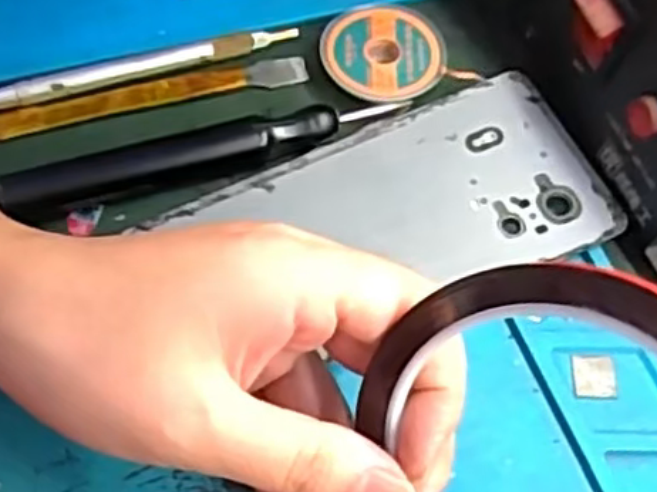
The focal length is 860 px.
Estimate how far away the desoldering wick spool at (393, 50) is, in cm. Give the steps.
Opposite edges: (317, 53), (447, 53)
Real span: about 4.8 cm
Span in the image = 447 - 317 = 130 px
Distance = focal length * real span / span in the image = 860 * 4.8 / 130 = 31.8 cm
